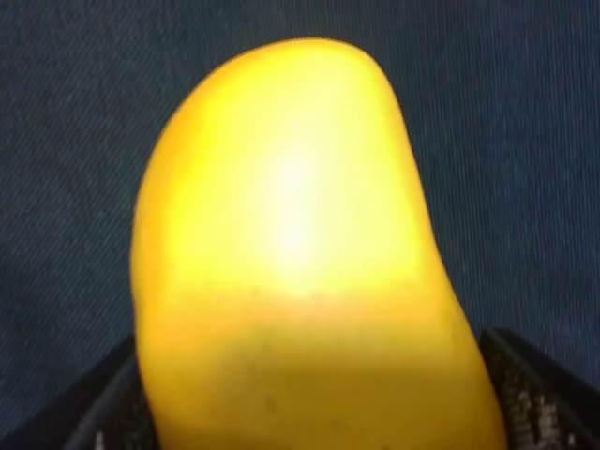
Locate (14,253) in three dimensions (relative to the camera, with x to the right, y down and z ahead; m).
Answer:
(-0.102, 0.009, 0.205)

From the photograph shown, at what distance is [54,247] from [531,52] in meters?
0.176

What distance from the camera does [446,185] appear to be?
19.4 centimetres

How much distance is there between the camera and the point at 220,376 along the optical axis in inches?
3.17

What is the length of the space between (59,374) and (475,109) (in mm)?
176

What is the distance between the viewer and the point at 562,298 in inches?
7.89

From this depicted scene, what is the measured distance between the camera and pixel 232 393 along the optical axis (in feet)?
0.263

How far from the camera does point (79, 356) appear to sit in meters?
0.210

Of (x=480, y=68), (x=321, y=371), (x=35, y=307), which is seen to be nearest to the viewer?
(x=321, y=371)

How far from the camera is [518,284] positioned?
0.199 m

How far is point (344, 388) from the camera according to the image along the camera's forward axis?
78 mm

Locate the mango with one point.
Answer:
(292, 233)

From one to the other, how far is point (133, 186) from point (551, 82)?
0.146m

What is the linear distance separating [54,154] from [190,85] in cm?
5.4

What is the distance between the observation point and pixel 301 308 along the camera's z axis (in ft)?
0.260

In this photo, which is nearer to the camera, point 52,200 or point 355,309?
point 355,309

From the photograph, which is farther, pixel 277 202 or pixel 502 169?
pixel 502 169

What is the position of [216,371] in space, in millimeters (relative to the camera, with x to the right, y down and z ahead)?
(-12, 20, 81)
